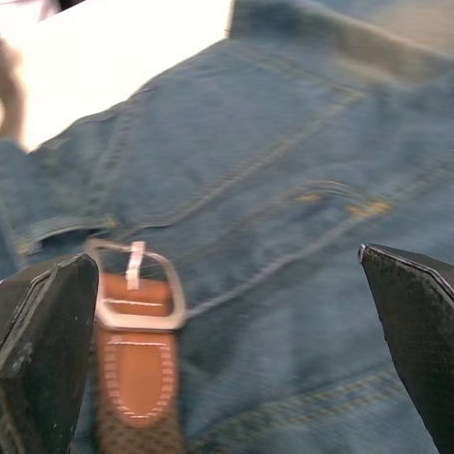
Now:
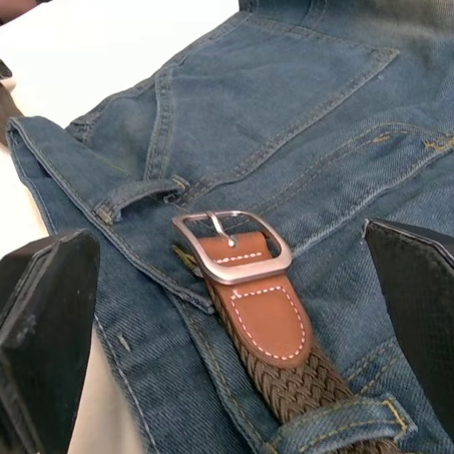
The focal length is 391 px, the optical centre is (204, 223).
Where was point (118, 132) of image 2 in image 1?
[75, 161]
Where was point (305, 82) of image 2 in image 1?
[259, 122]
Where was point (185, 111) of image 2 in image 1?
[140, 144]
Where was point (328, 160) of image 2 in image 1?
[250, 216]
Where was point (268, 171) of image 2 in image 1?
[194, 220]
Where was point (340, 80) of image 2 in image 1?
[293, 123]
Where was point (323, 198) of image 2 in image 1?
[231, 259]
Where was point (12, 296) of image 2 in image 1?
on the gripper
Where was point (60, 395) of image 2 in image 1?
on the gripper
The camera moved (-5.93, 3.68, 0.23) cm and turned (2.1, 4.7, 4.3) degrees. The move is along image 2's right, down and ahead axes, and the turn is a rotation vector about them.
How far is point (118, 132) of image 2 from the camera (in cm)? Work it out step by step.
Same point in image 1: (75, 161)
Lens distortion: small
With the camera's turn undone = (75, 161) rotated by (-2.1, -4.7, -4.3) degrees = (35, 185)
Shift in x = 35 - 118 = -83 px
Pixels from centre = 35 - 204 = -169 px
Depth = (focal length · move right - pixels from centre · move ahead) / shift = (391 · (-5.93) - (-169) · 0.23) / (-83) = (-2318.63 - (-38.87)) / (-83) = -2279.76 / (-83) = 27.5 cm
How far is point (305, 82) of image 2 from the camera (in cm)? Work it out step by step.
Same point in image 1: (259, 122)
Lens distortion: small
With the camera's turn undone = (259, 122) rotated by (-2.1, -4.7, -4.3) degrees = (219, 135)
Shift in x = 219 - 305 = -86 px
Pixels from centre = 219 - 204 = 15 px
Depth = (focal length · move right - pixels from centre · move ahead) / shift = (391 · (-5.93) - 15 · 0.23) / (-86) = (-2318.63 - 3.45) / (-86) = -2322.08 / (-86) = 27.0 cm
